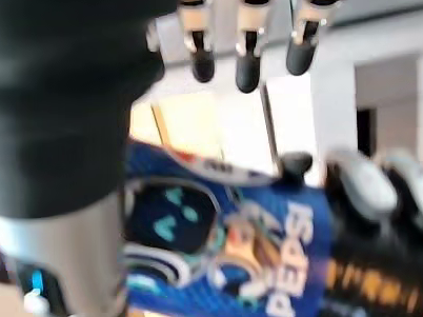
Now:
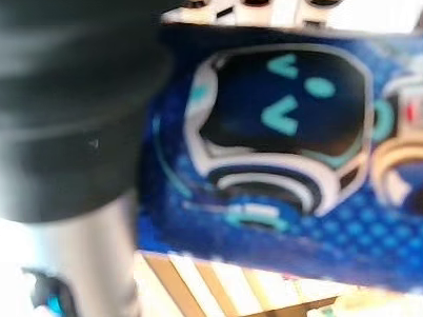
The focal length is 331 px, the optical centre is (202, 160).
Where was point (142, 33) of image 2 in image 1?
on the gripper
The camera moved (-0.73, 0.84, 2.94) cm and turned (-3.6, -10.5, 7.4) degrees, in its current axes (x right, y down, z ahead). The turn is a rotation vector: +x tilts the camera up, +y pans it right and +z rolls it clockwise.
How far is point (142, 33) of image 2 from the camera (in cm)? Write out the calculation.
Same point in image 1: it moves with the camera, so can't triangulate
Depth ≈ 5.5 cm
